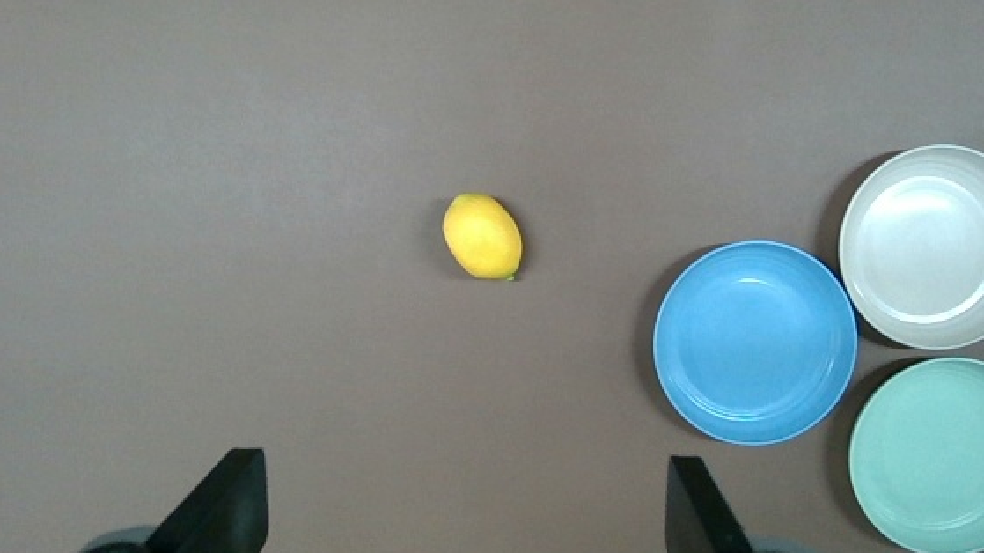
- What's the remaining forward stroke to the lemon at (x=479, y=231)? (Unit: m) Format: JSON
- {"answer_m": 0.447}
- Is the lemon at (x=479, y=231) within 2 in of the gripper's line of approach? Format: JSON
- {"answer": true}
